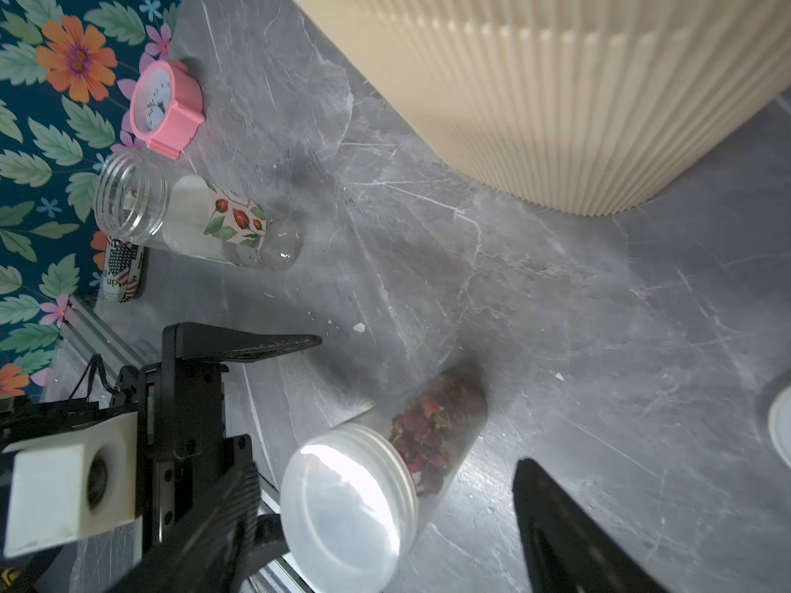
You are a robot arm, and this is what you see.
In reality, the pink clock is 11.2 cm wide.
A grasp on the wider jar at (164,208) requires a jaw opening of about 6.1 cm.
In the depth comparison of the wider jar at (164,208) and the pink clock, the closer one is the wider jar.
